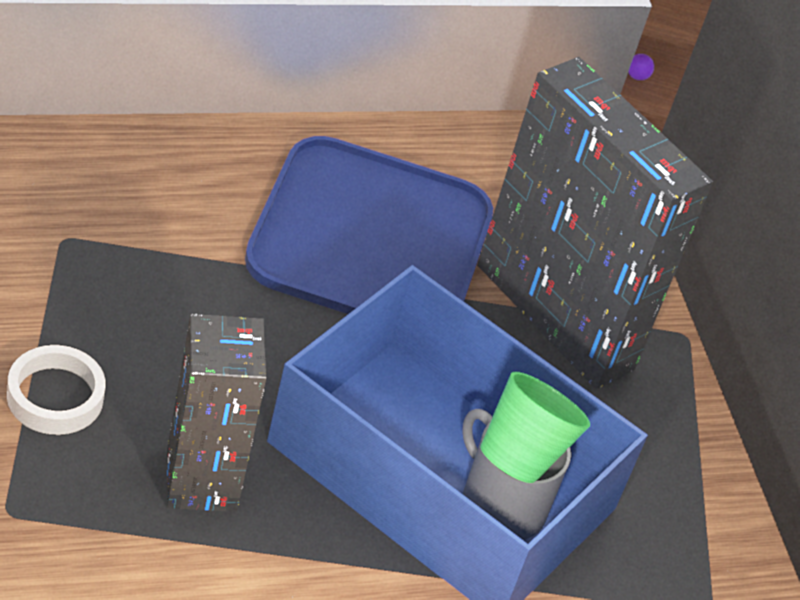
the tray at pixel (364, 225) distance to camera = 2.3 m.
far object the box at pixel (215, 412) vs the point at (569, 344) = The point at (569, 344).
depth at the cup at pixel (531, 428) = 1.9 m.
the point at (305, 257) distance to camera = 2.3 m.
